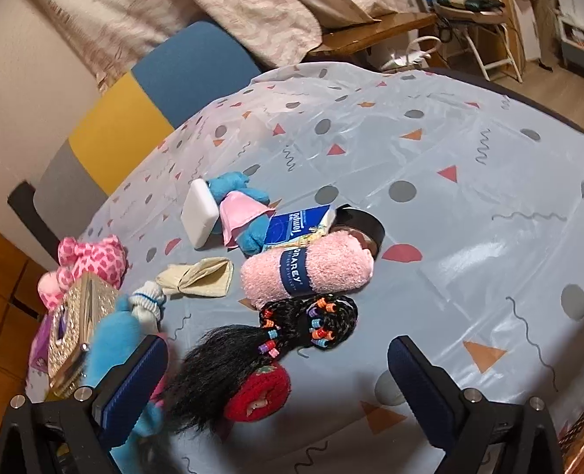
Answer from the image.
How much further from the camera does the white sponge @ <199, 214> appear to be than the rolled pink towel @ <309, 273>? I need it in cm.

It's 9.7 centimeters farther away.

The tablecloth @ <458, 214> is how far from the camera? I need it in cm.

Roughly 21.5 centimeters from the viewpoint.

Between the blue packet @ <300, 223> and the pink spotted plush @ <94, 258>, how far is it? I need it in cm.

The distance is about 36.2 centimeters.

